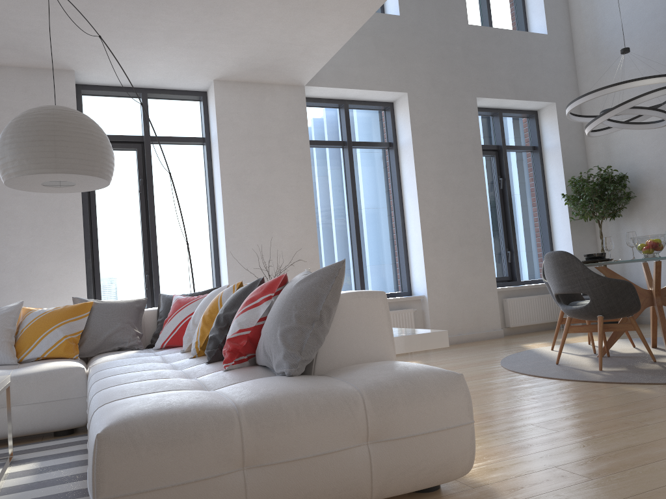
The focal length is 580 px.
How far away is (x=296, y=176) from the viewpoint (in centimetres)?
617

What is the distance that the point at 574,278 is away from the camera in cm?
424

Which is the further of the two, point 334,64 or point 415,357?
point 334,64

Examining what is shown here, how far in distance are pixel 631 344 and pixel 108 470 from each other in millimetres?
4841

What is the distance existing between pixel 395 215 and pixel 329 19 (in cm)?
286

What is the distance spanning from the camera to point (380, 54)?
6730mm

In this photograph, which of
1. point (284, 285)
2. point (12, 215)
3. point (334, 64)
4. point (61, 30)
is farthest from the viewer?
point (334, 64)

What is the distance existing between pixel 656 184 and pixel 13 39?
6.93 metres

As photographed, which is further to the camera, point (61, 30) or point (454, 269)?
point (454, 269)

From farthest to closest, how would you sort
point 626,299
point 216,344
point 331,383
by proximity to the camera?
point 626,299
point 216,344
point 331,383

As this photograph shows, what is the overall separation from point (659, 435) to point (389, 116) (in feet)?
17.4

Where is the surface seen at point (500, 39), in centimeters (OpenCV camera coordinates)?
(217, -272, 747)

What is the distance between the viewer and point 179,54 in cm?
525

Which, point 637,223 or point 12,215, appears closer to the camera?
point 12,215

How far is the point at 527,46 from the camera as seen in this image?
7641 mm

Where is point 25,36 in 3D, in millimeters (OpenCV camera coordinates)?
(-2479, -1724, 4653)

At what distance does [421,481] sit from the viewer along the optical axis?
193cm

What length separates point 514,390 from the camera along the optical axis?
3.72 metres

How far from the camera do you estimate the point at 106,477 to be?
1547mm

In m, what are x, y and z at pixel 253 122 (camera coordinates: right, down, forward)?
(-0.83, -1.33, 6.04)

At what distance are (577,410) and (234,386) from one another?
1.95 metres

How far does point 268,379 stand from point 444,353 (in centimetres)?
416

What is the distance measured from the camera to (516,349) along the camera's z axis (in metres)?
5.73
